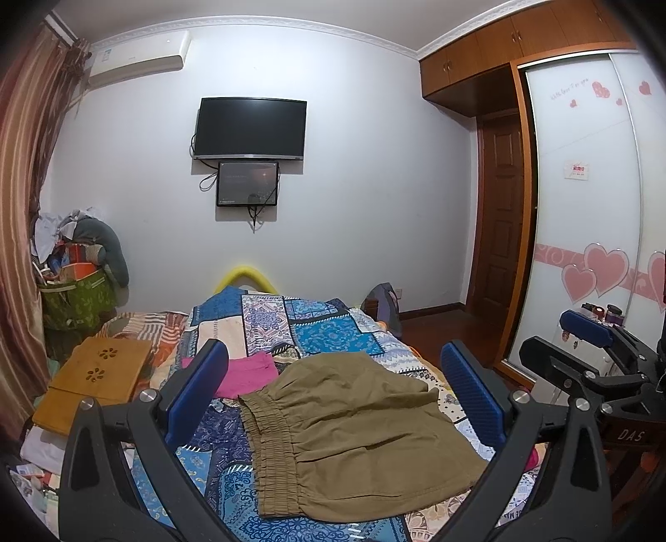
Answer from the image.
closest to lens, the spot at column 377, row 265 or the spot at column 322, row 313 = the spot at column 322, row 313
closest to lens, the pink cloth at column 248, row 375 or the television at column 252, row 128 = the pink cloth
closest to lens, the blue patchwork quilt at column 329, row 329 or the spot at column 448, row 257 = the blue patchwork quilt at column 329, row 329
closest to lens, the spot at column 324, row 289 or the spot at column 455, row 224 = the spot at column 324, row 289
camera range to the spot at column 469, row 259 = 2.34m
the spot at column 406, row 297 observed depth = 2.20m
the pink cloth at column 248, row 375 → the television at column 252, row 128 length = 1.46m
